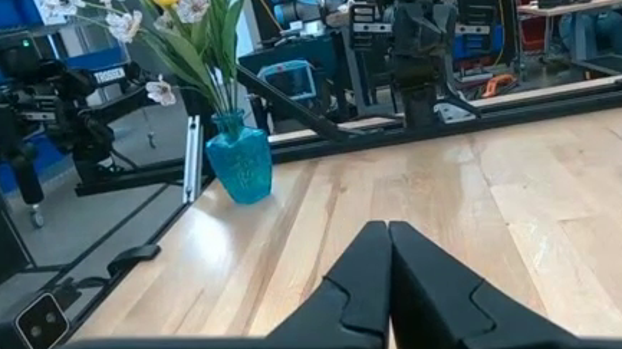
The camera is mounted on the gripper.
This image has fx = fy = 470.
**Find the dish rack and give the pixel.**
No dish rack in this image

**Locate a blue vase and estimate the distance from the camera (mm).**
(240, 163), 588 millimetres

